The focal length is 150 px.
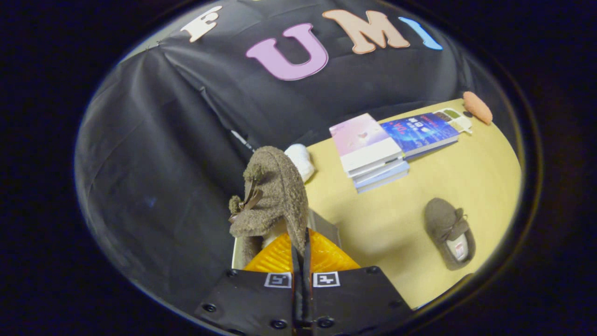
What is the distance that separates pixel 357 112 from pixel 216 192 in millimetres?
809

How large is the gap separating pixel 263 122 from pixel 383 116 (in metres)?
0.656

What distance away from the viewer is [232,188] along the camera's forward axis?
65.7cm

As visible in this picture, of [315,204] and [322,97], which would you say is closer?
[315,204]

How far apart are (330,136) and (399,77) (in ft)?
1.811

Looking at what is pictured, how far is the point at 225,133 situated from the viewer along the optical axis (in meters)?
0.679

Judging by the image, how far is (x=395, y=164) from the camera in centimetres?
36.9

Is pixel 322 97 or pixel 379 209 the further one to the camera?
pixel 322 97

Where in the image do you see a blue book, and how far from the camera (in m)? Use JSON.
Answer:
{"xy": [422, 133], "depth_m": 0.365}

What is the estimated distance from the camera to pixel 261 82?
1.896 ft

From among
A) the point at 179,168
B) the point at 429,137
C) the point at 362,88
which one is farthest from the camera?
the point at 362,88

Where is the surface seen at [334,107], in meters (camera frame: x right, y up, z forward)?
(0.161, 0.388, 0.697)

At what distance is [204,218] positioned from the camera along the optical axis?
1.551 ft

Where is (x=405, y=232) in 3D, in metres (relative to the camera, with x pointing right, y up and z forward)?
(0.249, -0.163, 0.286)

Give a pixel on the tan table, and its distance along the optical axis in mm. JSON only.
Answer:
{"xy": [396, 219], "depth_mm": 321}

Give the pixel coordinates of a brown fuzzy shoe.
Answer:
[273, 196]

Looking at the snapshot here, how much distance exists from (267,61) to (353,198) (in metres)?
0.732

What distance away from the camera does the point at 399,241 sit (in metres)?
0.280

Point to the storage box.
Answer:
(239, 252)

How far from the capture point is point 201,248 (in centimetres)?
40.7

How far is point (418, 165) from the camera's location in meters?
0.373
